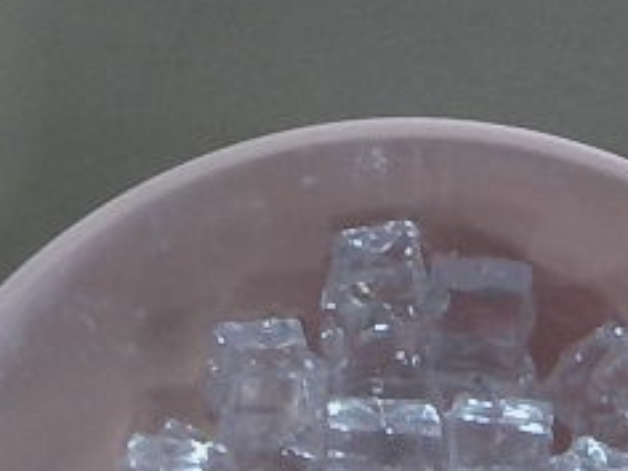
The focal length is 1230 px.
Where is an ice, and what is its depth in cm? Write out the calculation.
Pixel: (381, 443)
Endpoints: (328, 454), (439, 461)
Apparent span = √((439 − 328)² + (461 − 454)²) = 111 px
Real span ≈ 2.3 cm
Depth = focal length × real span / apparent span = 1230 × 2.3 / 111 = 25.5 cm
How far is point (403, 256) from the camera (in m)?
0.260
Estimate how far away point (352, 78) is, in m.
0.318
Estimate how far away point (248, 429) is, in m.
0.269
